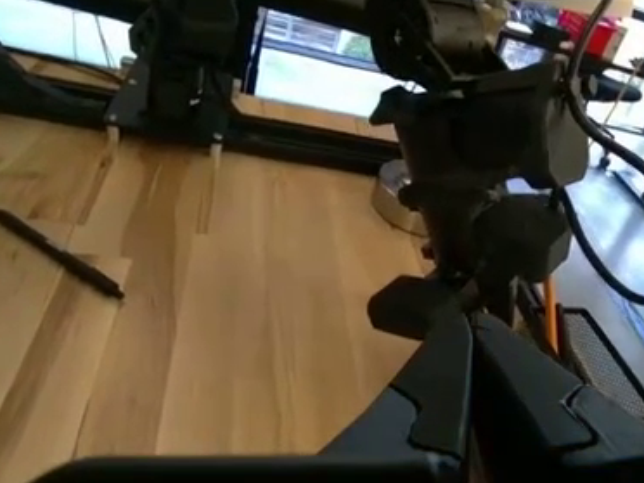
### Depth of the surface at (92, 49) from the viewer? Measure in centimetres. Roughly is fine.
Approx. 85 cm.

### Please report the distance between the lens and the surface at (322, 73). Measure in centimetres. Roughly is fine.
Approx. 335 cm.

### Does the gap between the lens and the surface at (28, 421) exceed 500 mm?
No.

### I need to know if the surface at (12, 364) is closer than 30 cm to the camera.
No.

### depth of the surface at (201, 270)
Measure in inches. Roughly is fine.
Approx. 20 in.

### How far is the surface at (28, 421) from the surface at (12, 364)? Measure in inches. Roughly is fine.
Approx. 2 in.

